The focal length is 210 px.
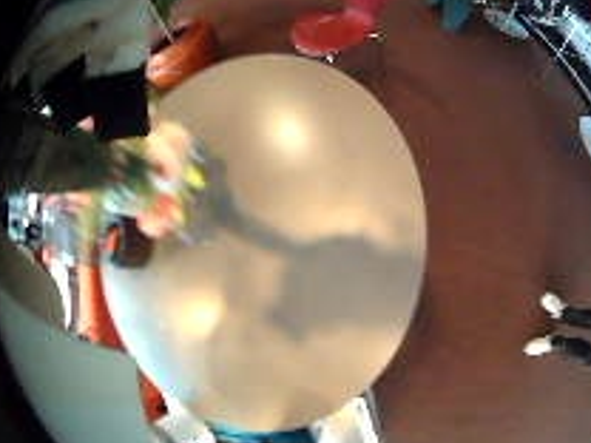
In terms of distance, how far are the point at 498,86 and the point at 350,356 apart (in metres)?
1.991

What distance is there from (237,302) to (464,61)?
209.7 centimetres

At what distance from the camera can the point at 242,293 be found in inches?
15.25

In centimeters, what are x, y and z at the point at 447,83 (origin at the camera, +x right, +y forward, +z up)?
(101.3, 106.2, 100.5)

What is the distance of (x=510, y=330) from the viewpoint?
0.709 m

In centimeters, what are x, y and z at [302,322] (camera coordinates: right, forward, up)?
(0.5, 34.6, -16.8)

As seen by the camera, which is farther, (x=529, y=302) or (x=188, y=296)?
(x=529, y=302)

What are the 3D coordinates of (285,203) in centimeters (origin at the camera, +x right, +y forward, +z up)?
(-1.9, 39.0, 3.3)

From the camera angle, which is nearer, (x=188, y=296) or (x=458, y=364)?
(x=188, y=296)

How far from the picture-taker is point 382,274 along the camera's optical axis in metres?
0.317

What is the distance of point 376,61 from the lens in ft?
4.114

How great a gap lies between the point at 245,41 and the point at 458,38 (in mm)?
1988

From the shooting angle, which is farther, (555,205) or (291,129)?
(555,205)

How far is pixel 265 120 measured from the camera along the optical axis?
0.439m

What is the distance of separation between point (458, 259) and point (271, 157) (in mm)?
1068

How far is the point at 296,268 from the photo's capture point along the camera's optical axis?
364 mm

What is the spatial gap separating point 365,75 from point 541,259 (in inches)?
68.27

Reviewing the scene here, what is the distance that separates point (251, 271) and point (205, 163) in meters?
0.255

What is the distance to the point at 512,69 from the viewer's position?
88.7 centimetres

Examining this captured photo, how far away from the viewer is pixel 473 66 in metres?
1.014

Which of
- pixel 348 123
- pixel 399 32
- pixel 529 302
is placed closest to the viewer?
pixel 348 123

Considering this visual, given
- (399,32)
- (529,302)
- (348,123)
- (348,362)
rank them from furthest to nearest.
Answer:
1. (399,32)
2. (529,302)
3. (348,123)
4. (348,362)

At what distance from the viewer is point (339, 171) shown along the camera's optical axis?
36.8 cm
